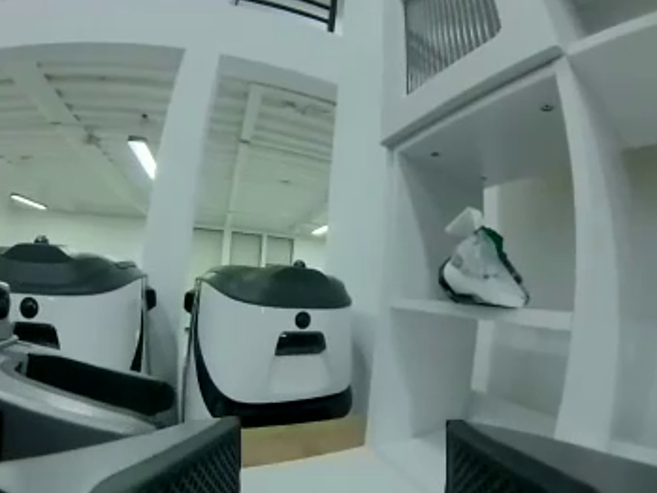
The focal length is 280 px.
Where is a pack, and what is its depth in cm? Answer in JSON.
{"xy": [480, 271], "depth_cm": 25.8}
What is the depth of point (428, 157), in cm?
42.2
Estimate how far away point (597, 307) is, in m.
0.181
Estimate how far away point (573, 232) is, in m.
0.411
